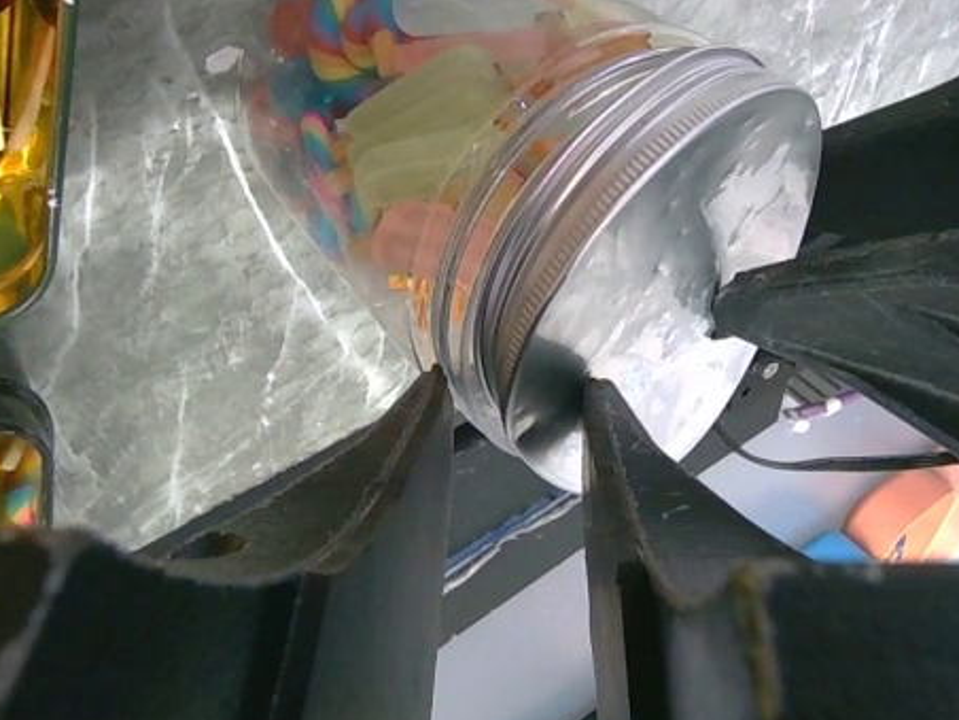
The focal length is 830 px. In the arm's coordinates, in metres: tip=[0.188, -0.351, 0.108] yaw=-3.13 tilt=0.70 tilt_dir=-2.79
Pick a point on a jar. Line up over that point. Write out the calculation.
Jar: pixel (531, 168)
Where the gripper would land: (522, 390)
Offset right in the image ≈ 0.005 m
Offset up in the image ≈ 0.041 m
Image right, in the arm's axes = (cos(yaw), sin(yaw)) = (cos(-3.13), sin(-3.13)) = (-1.000, -0.012)
Image up, in the arm's axes = (-sin(yaw), cos(yaw)) = (0.012, -1.000)
Move = offset right · image right + offset up · image up = 0.005 · (-1.000, -0.012) + 0.041 · (0.012, -1.000) = (-0.005, -0.041) m
Target = tip + move = (0.188, -0.351) + (-0.005, -0.041) = (0.183, -0.392) m
Distance to move = √((-0.005)² + (-0.041)²) = 0.041 m
Lined up before the move (within 0.02 m)? 0.041 ≥ 0.02, so no
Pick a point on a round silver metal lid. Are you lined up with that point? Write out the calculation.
Round silver metal lid: pixel (692, 196)
Where the gripper would land: (522, 390)
Offset right in the image ≈ 0.026 m
Offset up in the image ≈ 0.036 m
Image right, in the arm's axes = (cos(yaw), sin(yaw)) = (cos(-3.13), sin(-3.13)) = (-1.000, -0.012)
Image up, in the arm's axes = (-sin(yaw), cos(yaw)) = (0.012, -1.000)
Move = offset right · image right + offset up · image up = 0.026 · (-1.000, -0.012) + 0.036 · (0.012, -1.000) = (-0.026, -0.036) m
Target = tip + move = (0.188, -0.351) + (-0.026, -0.036) = (0.162, -0.387) m
Distance to move = √((-0.026)² + (-0.036)²) = 0.044 m
Lined up (within 0.02 m)? 0.044 ≥ 0.02, so no
